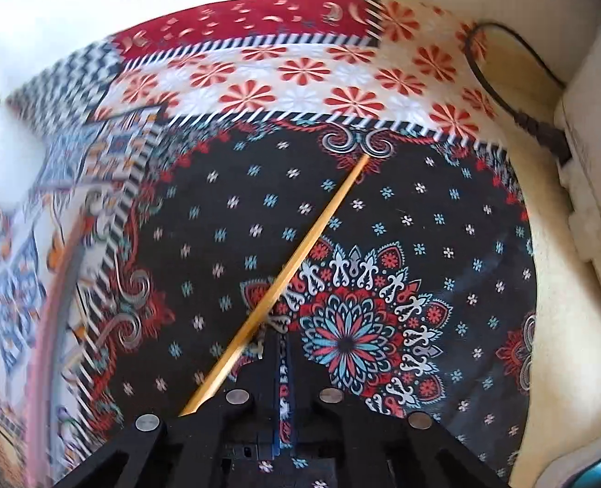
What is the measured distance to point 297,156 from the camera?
0.18 meters

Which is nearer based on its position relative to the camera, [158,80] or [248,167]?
[248,167]

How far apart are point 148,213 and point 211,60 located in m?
0.17

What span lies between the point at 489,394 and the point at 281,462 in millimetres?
123

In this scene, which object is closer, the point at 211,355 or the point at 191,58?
the point at 211,355

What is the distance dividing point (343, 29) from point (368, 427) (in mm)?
289

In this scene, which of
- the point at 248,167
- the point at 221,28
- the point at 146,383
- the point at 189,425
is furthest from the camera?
the point at 221,28

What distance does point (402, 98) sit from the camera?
0.648ft

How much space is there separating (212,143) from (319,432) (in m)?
0.19

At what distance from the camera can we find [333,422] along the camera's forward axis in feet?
0.21

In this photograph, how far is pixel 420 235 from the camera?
0.16 metres

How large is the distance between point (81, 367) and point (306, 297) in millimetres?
157

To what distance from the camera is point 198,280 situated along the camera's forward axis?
152mm

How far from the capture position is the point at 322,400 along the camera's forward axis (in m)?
0.07

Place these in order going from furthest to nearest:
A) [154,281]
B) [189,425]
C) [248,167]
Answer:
[248,167] → [154,281] → [189,425]

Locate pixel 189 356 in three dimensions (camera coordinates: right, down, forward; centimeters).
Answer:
(-6.0, 6.1, 13.7)

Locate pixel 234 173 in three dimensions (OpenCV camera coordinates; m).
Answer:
(-0.042, -0.046, 0.176)

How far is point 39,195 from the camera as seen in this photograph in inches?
7.44

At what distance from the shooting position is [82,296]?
15.1cm

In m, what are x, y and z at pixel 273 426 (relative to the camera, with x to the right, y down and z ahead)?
(-0.007, 0.049, 0.065)

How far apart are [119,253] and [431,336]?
0.20 metres

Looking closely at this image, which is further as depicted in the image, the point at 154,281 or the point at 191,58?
the point at 191,58

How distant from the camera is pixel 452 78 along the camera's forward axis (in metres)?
0.21
